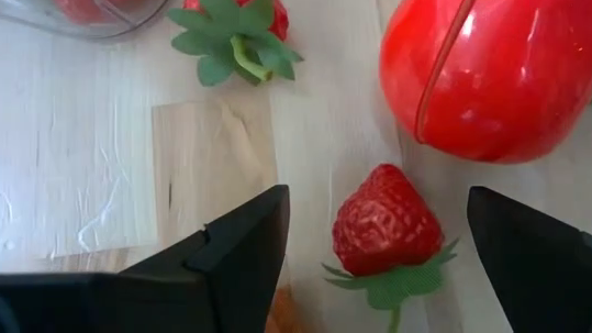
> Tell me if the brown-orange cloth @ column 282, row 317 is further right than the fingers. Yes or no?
No
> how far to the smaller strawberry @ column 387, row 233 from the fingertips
Roughly 0.014 m
